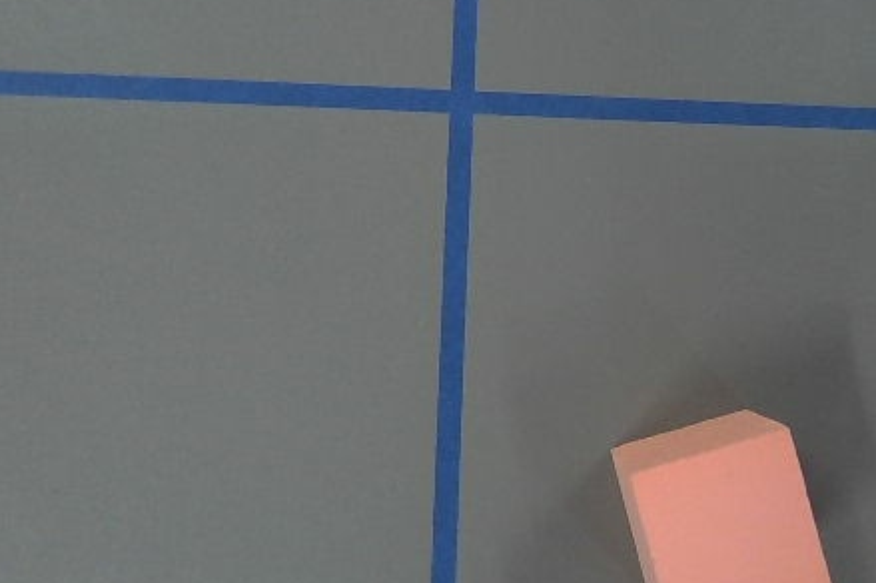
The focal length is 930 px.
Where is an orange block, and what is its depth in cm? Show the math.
Position in the image: (715, 490)
Edge pixels: (638, 549), (809, 501)
Size in pixels = sqrt((809 - 638)^2 + (549 - 501)^2) = 178 px
Actual size ≈ 6.3 cm
Distance = focal length * actual size / size in pixels = 930 * 6.3 / 178 = 32.9 cm
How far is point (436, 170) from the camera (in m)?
0.389
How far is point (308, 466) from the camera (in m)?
0.374
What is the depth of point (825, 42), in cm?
40.8
